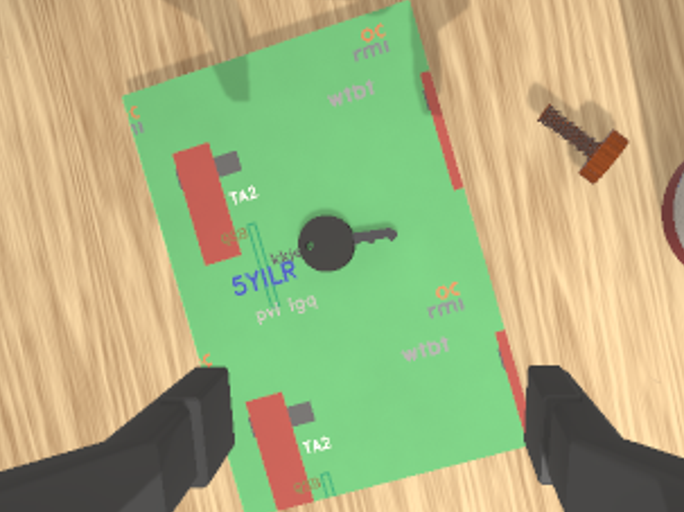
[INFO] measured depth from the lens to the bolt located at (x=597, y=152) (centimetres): 20.9
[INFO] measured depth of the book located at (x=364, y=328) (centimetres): 24.5
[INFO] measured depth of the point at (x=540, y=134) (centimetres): 23.7
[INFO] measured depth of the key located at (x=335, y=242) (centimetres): 24.5
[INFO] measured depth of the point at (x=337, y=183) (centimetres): 25.0
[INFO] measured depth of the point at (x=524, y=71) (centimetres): 24.0
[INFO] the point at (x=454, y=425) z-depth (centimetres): 23.2
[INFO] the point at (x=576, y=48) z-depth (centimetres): 23.4
